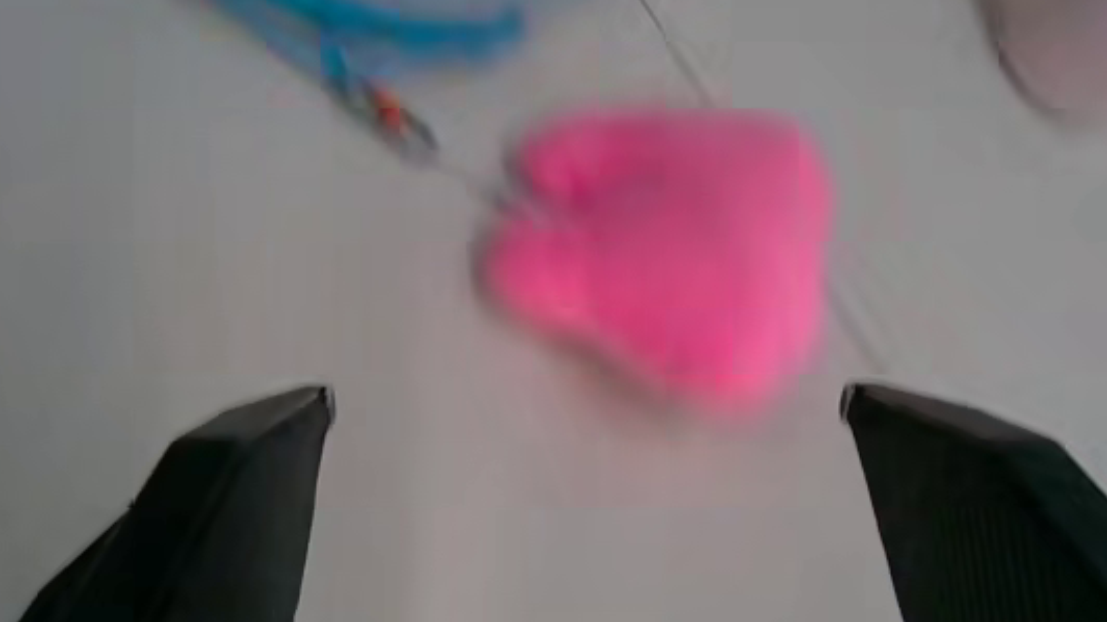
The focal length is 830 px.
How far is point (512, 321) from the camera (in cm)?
23.8
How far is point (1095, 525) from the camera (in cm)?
6.4
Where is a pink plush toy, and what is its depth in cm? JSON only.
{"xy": [664, 246], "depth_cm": 21.2}
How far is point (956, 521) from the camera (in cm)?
7.6
